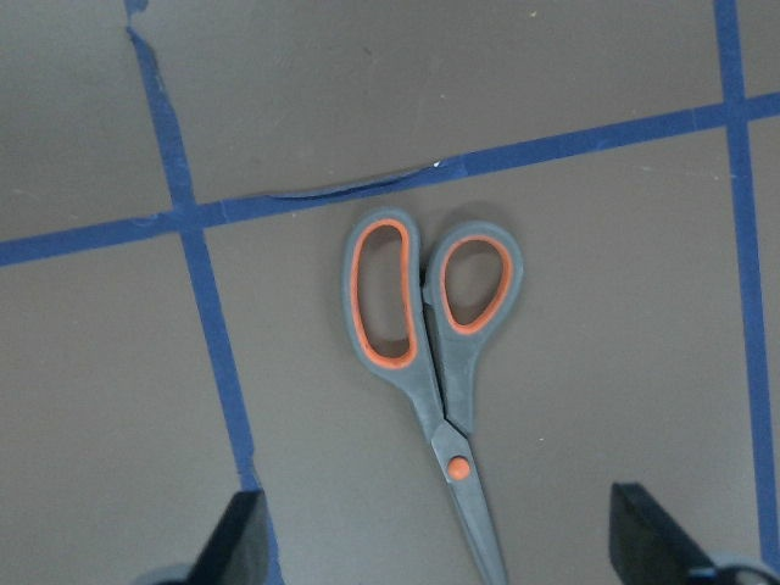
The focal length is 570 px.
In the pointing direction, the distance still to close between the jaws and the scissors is 9.4cm.
